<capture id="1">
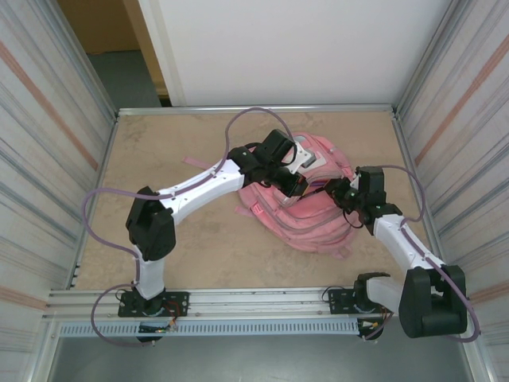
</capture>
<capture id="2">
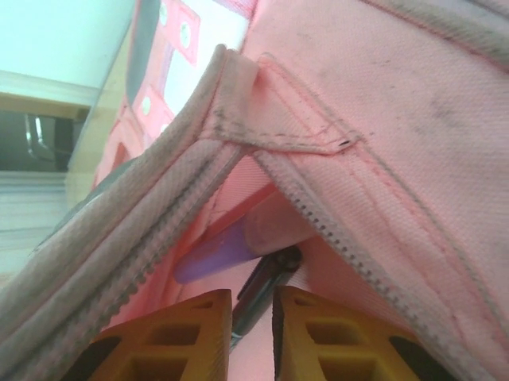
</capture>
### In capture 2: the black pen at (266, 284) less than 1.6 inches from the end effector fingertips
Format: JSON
{"answer": true}

